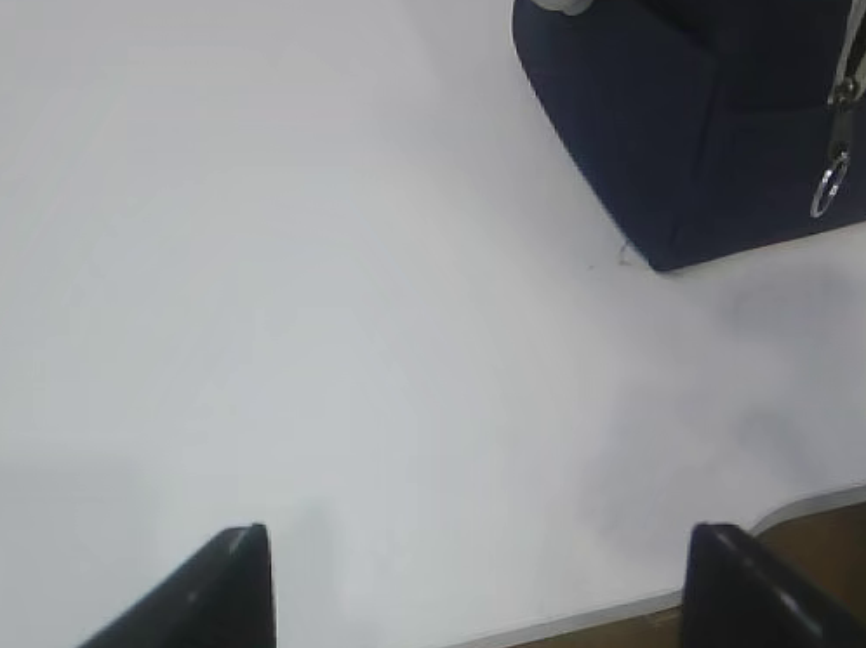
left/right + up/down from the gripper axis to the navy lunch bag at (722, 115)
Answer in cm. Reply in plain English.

To line the gripper up with the navy lunch bag at (722, 115) in its own frame, it should move 10.2 cm to the right and 4.2 cm up.

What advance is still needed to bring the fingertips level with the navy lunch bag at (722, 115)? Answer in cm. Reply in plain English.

The remaining forward travel before the fingers are even with the navy lunch bag at (722, 115) is 26.0 cm.

